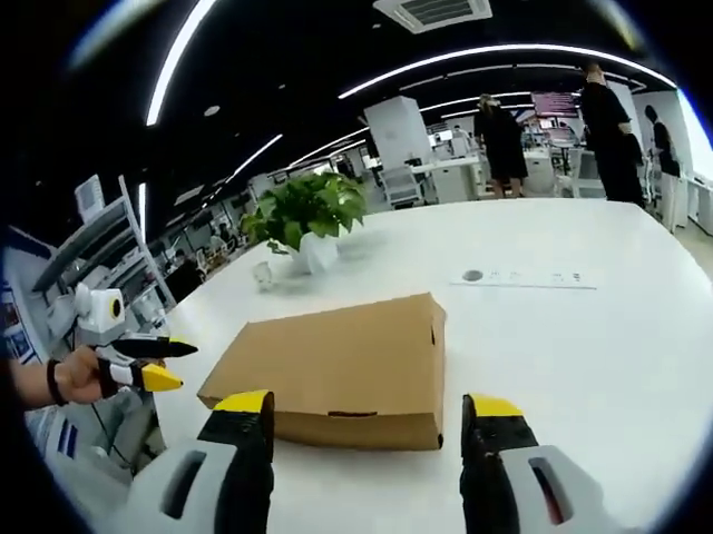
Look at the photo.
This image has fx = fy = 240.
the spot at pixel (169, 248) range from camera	436 centimeters
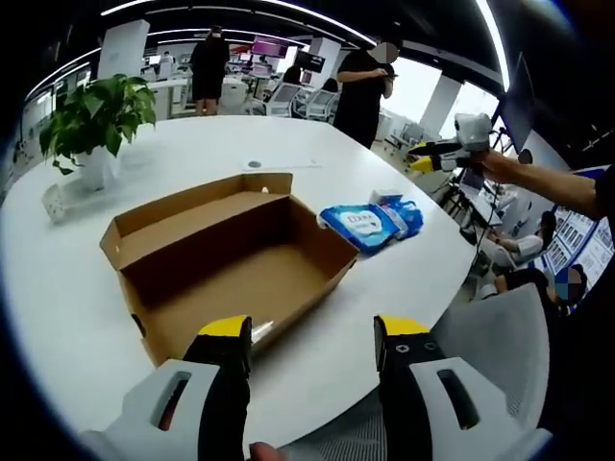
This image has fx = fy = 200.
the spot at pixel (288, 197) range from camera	34 centimeters
